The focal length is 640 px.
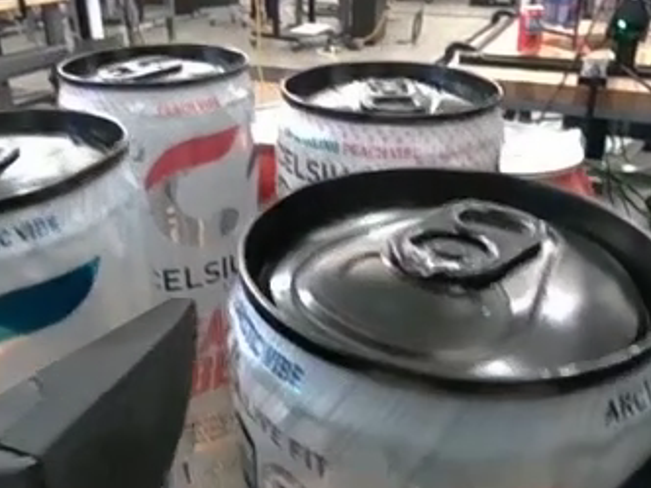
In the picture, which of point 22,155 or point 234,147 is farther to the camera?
point 234,147

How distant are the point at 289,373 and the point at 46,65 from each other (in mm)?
3539

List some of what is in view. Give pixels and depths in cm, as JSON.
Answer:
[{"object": "silver can", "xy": [455, 349], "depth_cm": 7.1}]

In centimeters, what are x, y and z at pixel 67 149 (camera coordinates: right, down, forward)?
(-4.9, -1.8, 12.0)

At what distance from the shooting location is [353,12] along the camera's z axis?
17.377 feet

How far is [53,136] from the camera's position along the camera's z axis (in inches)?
4.93

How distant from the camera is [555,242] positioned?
0.089 metres

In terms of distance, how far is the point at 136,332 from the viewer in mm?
90

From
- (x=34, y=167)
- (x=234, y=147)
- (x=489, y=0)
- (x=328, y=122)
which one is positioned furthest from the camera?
(x=489, y=0)

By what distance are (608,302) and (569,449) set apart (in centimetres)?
2.3

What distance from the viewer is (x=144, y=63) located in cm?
18.5

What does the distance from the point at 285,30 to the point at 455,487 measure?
5574 millimetres

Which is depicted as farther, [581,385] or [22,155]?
[22,155]

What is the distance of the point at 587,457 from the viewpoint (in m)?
0.068

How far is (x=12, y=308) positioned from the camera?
9.7cm

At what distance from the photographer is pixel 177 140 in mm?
165

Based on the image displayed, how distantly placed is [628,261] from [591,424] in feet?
0.095

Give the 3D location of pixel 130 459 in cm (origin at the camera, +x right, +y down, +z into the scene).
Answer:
(-2.4, 2.7, 8.0)
